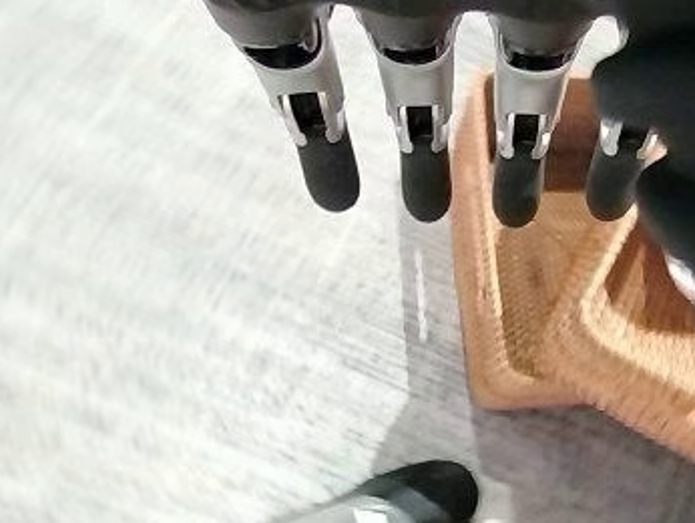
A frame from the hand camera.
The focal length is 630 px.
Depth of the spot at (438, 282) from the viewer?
593 mm
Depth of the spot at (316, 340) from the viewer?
572 mm
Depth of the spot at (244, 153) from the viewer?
641 mm
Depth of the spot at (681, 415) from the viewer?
366 mm
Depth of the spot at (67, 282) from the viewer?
592 mm
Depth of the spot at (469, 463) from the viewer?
527 mm
